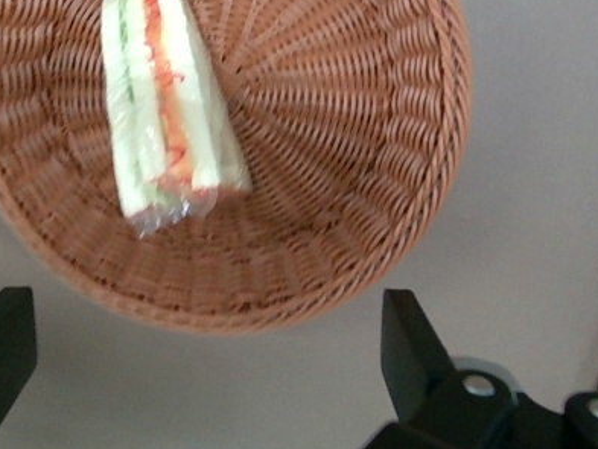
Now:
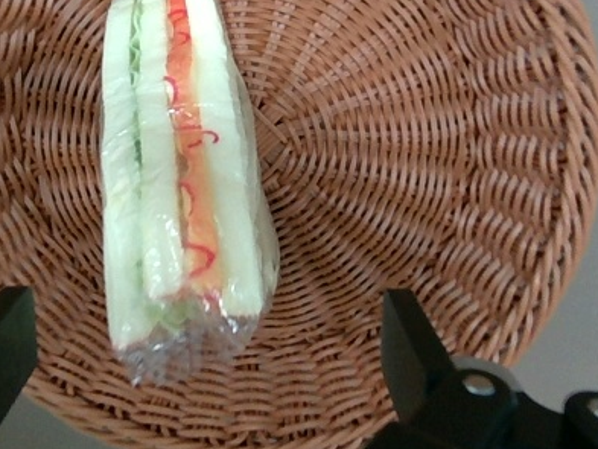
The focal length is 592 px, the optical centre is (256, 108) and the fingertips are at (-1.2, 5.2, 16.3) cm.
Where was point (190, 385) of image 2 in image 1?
[198, 277]
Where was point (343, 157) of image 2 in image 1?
[289, 91]
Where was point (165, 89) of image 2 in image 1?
[145, 50]
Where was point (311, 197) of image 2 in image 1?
[270, 124]
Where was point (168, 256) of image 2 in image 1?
[154, 155]
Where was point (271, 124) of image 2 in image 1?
[232, 72]
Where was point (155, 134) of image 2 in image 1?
[141, 80]
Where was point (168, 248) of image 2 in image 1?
[154, 151]
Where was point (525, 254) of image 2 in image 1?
[428, 145]
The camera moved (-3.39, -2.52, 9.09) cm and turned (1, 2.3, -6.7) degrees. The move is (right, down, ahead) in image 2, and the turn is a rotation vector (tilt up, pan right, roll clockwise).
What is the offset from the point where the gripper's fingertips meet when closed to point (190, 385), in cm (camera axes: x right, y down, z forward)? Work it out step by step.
In image 1: (198, 277)
Lens distortion: small
Corrected for the turn = (198, 277) rotated by (-1, -2.3, 6.7) degrees = (153, 280)
Shift in y = 280 - 385 = -105 px
Pixels from centre = 280 - 108 = 172 px
Depth = (focal length × move down - pixels from centre × move ahead) / shift = (592 × (-2.52) - 172 × 9.09) / (-105) = (-1491.84 - 1563.48) / (-105) = -3055.32 / (-105) = 29.1 cm
Right of the camera = (x - centre x) × depth / focal length = (190 - 256) × 29.1 / 592 = -3.2 cm
Down from the camera = (y - centre y) × depth / focal length = (385 - 108) × 29.1 / 592 = 13.6 cm
From the fingertips = (right, down, depth) - fingertips = (-3.2, 13.6, 29.1) - (-1.2, 5.2, 16.3) = (-2.0, 8.4, 12.8) cm
Would closing now pinch that exact spot? no
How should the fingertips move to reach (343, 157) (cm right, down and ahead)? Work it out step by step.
In image 1: (289, 91)
Lens distortion: small
Corrected for the turn = (289, 91) rotated by (-1, -2.3, 6.7) degrees = (266, 104)
Shift in x = 266 - 343 = -77 px
Pixels from centre = 266 - 256 = 10 px
Depth = (focal length × move right - pixels from centre × move ahead) / shift = (592 × (-3.39) - 10 × 9.09) / (-77) = (-2006.88 - 90.9) / (-77) = -2097.78 / (-77) = 27.2 cm
Right of the camera = (x - centre x) × depth / focal length = (343 - 256) × 27.2 / 592 = 4.0 cm
Down from the camera = (y - centre y) × depth / focal length = (157 - 108) × 27.2 / 592 = 2.3 cm
From the fingertips = (right, down, depth) - fingertips = (4.0, 2.3, 27.2) - (-1.2, 5.2, 16.3) = (5.2, -2.9, 10.9) cm
Would closing now pinch that exact spot? no
